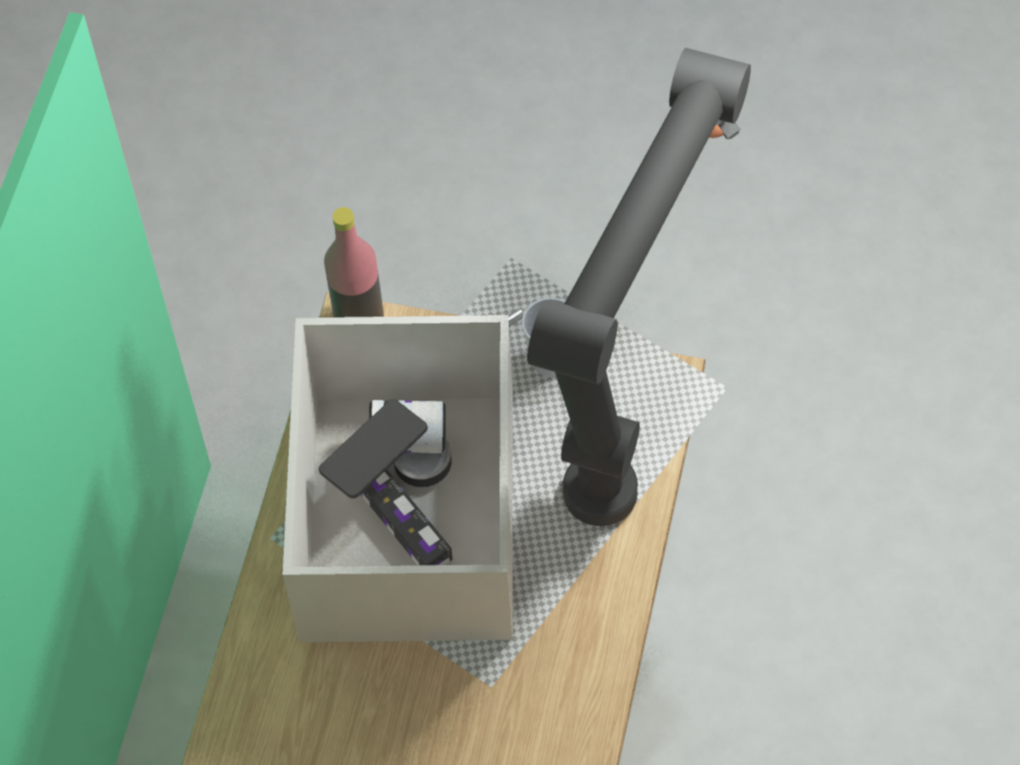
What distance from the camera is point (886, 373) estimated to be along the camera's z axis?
178.82 inches

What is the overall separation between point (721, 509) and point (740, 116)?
846 millimetres

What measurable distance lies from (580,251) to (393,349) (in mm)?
1133

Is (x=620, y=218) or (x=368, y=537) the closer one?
(x=620, y=218)

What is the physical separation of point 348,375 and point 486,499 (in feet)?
0.889

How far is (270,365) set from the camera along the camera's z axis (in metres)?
4.589

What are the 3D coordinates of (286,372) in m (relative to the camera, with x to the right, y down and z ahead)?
(-0.407, -0.018, 4.581)

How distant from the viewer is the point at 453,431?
3.714 metres

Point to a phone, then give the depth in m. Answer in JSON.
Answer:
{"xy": [372, 448], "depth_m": 3.561}

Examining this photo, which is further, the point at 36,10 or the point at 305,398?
the point at 36,10

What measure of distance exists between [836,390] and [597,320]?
1549 mm

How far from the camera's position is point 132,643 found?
4.180m

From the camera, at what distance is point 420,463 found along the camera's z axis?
364.9 centimetres

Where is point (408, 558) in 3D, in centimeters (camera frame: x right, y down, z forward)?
(-14.5, 25.2, 361.2)

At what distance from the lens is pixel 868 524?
4392mm

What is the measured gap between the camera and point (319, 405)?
12.279 feet

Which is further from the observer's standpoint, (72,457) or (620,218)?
(72,457)

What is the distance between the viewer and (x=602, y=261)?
10.274ft
